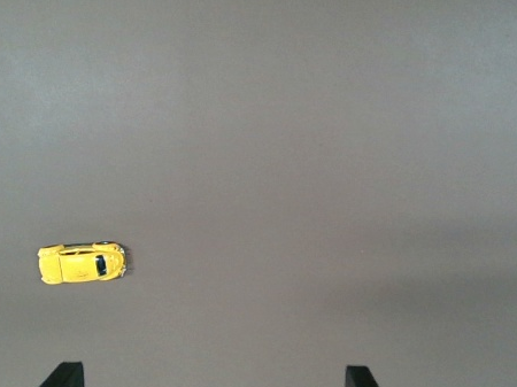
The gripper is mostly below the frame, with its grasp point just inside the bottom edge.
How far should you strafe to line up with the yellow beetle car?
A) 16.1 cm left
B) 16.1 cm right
A) 16.1 cm left
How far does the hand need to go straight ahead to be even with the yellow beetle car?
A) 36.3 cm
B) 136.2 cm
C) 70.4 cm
A) 36.3 cm
